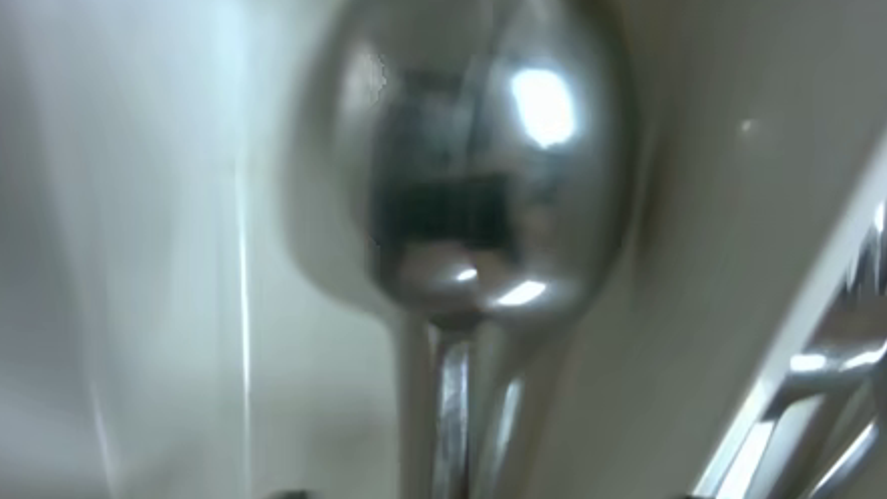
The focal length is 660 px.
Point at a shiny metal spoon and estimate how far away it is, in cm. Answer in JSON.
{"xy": [481, 133], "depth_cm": 11.1}
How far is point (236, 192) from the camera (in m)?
0.125
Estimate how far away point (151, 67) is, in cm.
10.9
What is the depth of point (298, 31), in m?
0.111
